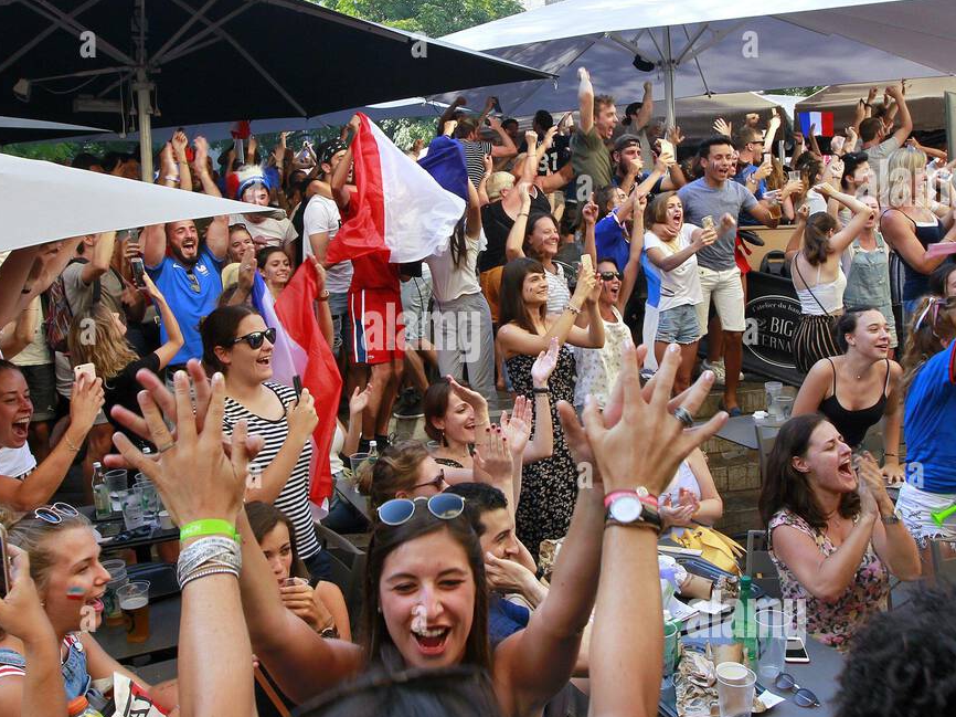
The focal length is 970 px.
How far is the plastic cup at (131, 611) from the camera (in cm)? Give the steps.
Opposite edges: (132, 580), (134, 643)
True size ≈ 26.2 cm
Apparent size = √((134 − 132)² + (643 − 580)²) = 63 px
Depth = focal length × true size / apparent size = 970 × 26.2 / 63 = 403.4 cm
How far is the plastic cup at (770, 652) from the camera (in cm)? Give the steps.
Opposite edges: (770, 609), (770, 689)
True size ≈ 27.9 cm
Apparent size = 689 − 609 = 80 px
Depth = focal length × true size / apparent size = 970 × 27.9 / 80 = 338.3 cm
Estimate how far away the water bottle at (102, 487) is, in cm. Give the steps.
Opposite edges: (96, 461), (104, 519)
True size ≈ 29.7 cm
Apparent size = √((104 − 96)² + (519 − 461)²) = 59 px
Depth = focal length × true size / apparent size = 970 × 29.7 / 59 = 488.3 cm
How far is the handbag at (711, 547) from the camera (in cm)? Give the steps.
Opposite edges: (674, 531), (741, 572)
True size ≈ 37.1 cm
Apparent size = √((741 − 674)² + (572 − 531)²) = 79 px
Depth = focal length × true size / apparent size = 970 × 37.1 / 79 = 455.5 cm
